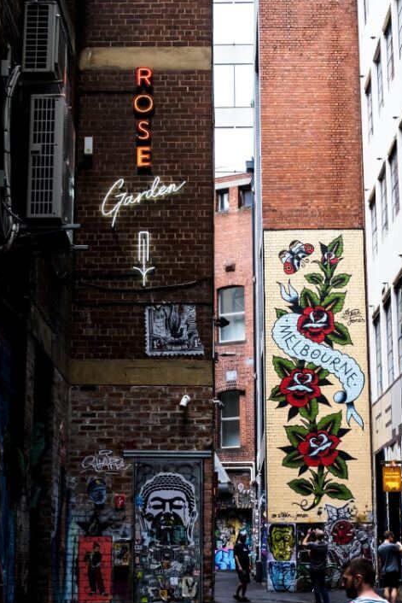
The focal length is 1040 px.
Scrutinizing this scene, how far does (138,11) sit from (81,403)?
17.8 ft

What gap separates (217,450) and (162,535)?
2920cm

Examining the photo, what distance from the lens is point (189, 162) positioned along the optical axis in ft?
45.9

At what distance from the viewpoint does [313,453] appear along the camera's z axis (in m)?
29.1

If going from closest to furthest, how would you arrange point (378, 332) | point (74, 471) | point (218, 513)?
point (74, 471) < point (378, 332) < point (218, 513)

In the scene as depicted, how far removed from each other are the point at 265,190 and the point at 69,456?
19.7 meters

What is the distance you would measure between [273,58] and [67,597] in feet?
77.4

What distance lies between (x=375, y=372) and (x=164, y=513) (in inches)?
642

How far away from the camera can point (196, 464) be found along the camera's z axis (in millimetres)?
12945

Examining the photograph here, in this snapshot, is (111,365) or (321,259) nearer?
(111,365)

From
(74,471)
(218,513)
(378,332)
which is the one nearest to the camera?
(74,471)

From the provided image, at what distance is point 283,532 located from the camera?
93.8 feet

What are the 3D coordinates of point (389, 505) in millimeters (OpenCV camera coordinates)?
(4688, 5055, 25364)

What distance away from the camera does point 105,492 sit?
1287 cm

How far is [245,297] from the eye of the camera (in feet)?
142

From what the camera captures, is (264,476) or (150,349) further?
(264,476)

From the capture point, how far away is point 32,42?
34.6 feet

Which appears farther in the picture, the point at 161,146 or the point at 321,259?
the point at 321,259

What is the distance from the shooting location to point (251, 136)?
48527 mm

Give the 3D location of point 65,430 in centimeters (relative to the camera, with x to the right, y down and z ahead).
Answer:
(-167, 159, 1277)

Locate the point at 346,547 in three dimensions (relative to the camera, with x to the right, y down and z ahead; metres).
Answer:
(4.03, 6.84, 28.33)

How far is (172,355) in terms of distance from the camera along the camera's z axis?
43.8 feet

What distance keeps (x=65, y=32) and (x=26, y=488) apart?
5.17 metres
